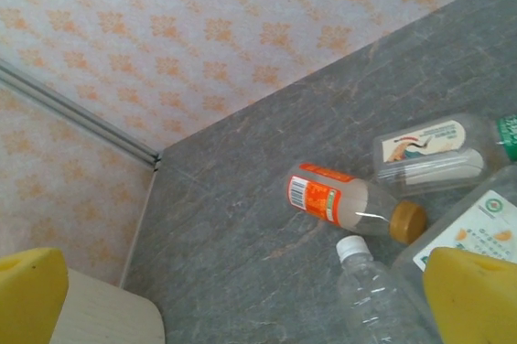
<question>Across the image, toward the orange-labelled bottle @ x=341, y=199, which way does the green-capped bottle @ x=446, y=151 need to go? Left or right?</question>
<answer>left</answer>
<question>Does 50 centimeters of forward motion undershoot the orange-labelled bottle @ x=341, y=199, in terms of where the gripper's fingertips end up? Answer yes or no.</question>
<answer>no</answer>
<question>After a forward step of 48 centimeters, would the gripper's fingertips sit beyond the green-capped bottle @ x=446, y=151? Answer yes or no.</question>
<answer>yes</answer>
